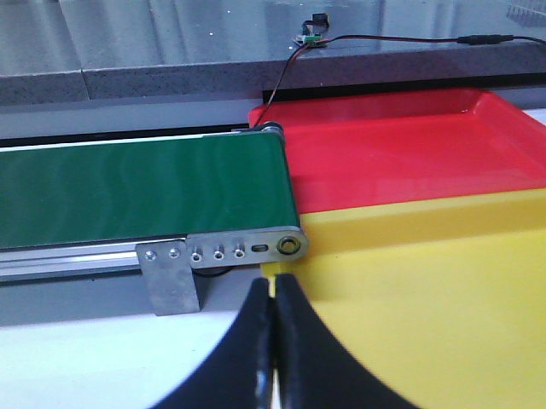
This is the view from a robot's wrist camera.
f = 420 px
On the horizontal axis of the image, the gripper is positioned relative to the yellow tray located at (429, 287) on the left.
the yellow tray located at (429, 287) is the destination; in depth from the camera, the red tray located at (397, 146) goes closer
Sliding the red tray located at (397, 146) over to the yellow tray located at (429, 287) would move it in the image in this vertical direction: down.
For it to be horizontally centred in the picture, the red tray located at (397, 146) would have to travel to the left.
